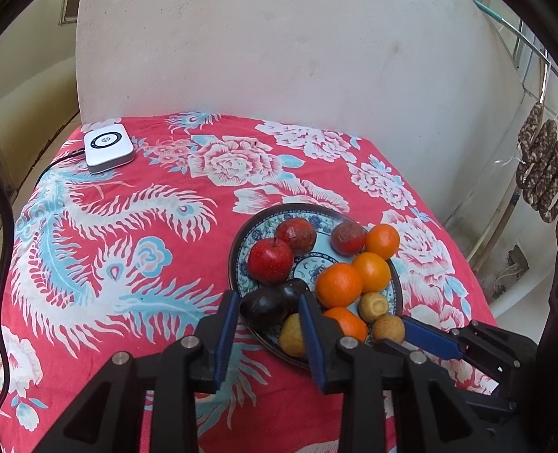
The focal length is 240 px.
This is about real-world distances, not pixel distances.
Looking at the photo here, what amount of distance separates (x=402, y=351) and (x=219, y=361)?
0.11 metres

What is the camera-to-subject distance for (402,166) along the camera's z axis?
0.56 meters

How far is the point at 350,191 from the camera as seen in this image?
0.962 feet

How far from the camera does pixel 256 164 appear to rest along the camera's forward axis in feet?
0.90

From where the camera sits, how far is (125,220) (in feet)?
0.55

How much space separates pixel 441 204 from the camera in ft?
2.62

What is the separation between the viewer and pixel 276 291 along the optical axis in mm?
127

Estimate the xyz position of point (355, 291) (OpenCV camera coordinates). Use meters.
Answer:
(0.053, 0.044, 0.150)

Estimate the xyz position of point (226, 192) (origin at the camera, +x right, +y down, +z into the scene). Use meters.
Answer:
(-0.051, -0.034, 0.224)

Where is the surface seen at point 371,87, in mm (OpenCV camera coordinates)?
(181, -267, 367)

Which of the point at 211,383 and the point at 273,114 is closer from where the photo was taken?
the point at 211,383

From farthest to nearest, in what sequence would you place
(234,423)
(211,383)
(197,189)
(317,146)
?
(317,146) > (197,189) > (234,423) > (211,383)

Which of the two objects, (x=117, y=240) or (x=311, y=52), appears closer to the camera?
(x=117, y=240)

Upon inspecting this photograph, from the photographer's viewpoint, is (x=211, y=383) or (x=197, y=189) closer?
(x=211, y=383)

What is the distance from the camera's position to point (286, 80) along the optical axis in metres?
0.33

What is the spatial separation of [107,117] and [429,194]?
0.91 metres

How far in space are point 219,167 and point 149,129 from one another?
14.0 cm

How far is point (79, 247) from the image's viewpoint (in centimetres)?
13.8

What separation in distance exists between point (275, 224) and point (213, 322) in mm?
121

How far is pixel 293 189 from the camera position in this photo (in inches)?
10.20

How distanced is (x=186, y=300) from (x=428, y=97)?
0.60m

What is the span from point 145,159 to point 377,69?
41.5 centimetres

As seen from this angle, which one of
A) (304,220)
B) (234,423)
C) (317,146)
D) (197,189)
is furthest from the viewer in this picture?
(317,146)
